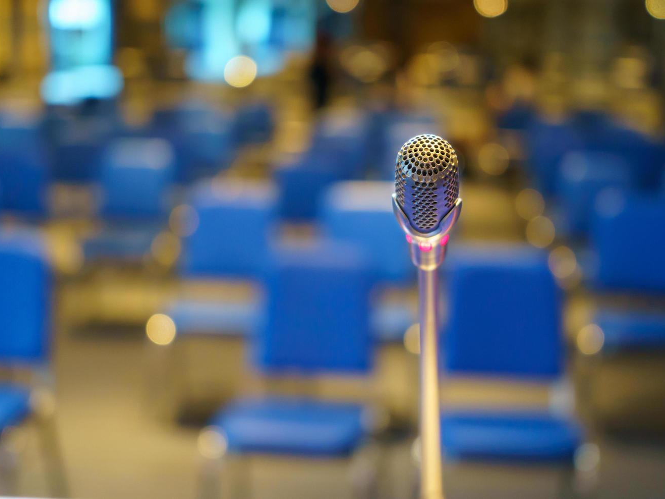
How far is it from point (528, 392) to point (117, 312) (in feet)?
9.11

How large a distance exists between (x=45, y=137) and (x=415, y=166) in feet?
24.4

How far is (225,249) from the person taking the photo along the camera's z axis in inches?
192

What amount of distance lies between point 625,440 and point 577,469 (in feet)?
4.95

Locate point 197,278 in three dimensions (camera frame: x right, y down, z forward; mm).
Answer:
(-684, 148, 4894)

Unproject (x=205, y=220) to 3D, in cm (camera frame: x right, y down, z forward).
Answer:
(-64, -14, 486)

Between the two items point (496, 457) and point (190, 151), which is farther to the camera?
point (190, 151)

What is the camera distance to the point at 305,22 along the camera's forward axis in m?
18.4

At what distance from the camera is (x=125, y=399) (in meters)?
4.94

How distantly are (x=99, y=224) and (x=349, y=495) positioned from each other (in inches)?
121

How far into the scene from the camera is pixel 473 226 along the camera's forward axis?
9.68 meters

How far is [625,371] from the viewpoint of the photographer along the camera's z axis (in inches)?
218

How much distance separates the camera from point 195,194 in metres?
5.54

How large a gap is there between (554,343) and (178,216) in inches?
148

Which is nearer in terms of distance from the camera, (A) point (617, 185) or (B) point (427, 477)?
(B) point (427, 477)

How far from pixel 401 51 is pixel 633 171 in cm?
1669

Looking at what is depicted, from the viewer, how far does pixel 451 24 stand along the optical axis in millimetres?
23492

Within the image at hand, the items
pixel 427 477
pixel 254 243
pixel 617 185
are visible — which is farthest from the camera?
pixel 617 185

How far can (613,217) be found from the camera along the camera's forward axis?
15.5ft

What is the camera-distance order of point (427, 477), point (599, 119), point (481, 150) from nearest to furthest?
point (427, 477) → point (599, 119) → point (481, 150)

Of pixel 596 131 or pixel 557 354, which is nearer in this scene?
pixel 557 354

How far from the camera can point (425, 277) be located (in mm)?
1032

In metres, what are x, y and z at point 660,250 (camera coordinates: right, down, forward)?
(1.58, 0.01, 4.69)
